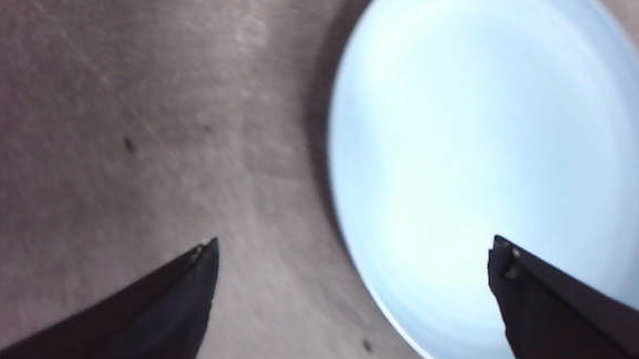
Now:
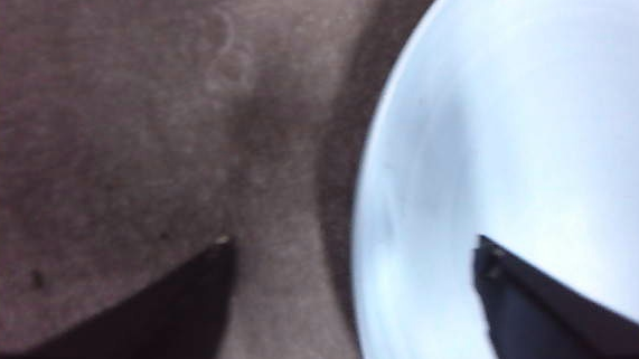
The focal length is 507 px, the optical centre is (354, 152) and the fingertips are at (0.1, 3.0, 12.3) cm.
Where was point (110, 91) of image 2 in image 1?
[177, 33]
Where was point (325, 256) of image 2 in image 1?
[308, 157]
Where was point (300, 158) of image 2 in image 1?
[294, 91]
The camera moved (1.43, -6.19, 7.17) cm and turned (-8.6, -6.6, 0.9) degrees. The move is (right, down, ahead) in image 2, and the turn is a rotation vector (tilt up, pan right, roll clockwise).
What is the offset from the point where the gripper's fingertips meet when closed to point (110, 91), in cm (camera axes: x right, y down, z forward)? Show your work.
In image 1: (177, 33)
Lens distortion: small
Corrected for the turn = (177, 33) rotated by (8.6, 6.6, -0.9) degrees = (231, -43)
Parallax in y = -43 - 91 = -134 px
Pixels from centre = -43 - 152 = -195 px
Depth = (focal length * move down - pixels from centre * move ahead) / parallax = (507 * (-6.19) - (-195) * 7.17) / (-134) = (-3138.33 - (-1398.15)) / (-134) = -1740.18 / (-134) = 13.0 cm
Right of the camera = (x - centre x) * depth / focal length = (110 - 354) * 13.0 / 507 = -6.3 cm
Down from the camera = (y - centre y) * depth / focal length = (91 - 152) * 13.0 / 507 = -1.6 cm
Offset = (right, down, depth) - fingertips = (-6.3, -1.6, 13.0) - (0.1, 3.0, 12.3) = (-6.4, -4.6, 0.7) cm
Between the fingers? no
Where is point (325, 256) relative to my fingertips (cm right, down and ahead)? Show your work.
In image 1: (308, 157)
Lens distortion: small
Corrected for the turn = (308, 157) rotated by (8.6, 6.6, -0.9) degrees = (366, 81)
Parallax in y = 81 - 256 = -175 px
Pixels from centre = 81 - 152 = -71 px
Depth = (focal length * move down - pixels from centre * move ahead) / parallax = (507 * (-6.19) - (-71) * 7.17) / (-175) = (-3138.33 - (-509.07)) / (-175) = -2629.26 / (-175) = 15.0 cm
Right of the camera = (x - centre x) * depth / focal length = (325 - 354) * 15.0 / 507 = -0.9 cm
Down from the camera = (y - centre y) * depth / focal length = (256 - 152) * 15.0 / 507 = 3.1 cm
Offset = (right, down, depth) - fingertips = (-0.9, 3.1, 15.0) - (0.1, 3.0, 12.3) = (-1.0, 0.1, 2.7) cm
Between the fingers? no
